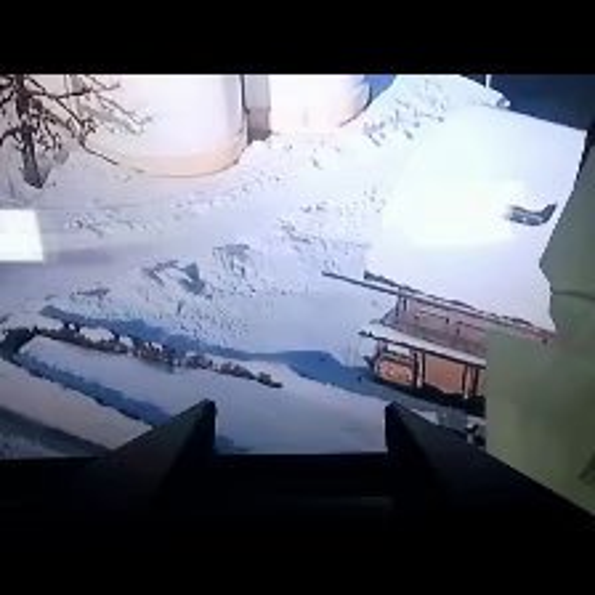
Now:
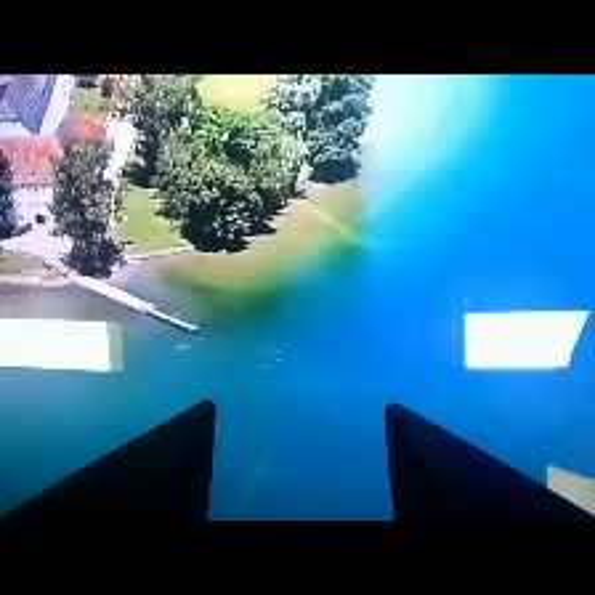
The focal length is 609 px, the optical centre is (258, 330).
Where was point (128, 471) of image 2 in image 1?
on the gripper
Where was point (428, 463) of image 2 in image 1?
on the gripper
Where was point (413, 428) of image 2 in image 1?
on the gripper
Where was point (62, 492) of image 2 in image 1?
on the gripper
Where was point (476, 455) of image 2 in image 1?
on the gripper
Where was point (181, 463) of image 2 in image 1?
on the gripper
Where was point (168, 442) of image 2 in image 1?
on the gripper
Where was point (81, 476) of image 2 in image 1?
on the gripper
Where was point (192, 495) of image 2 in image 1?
on the gripper
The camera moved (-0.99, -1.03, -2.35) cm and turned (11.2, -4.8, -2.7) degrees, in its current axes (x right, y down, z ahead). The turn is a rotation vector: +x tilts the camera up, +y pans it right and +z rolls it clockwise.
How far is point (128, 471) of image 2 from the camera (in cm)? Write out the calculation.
Match in image 1: it moves with the camera, so can't triangulate
Depth by eye: about 11.9 cm
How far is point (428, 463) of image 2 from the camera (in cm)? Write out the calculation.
Match in image 1: it moves with the camera, so can't triangulate
Depth by eye: about 13.1 cm
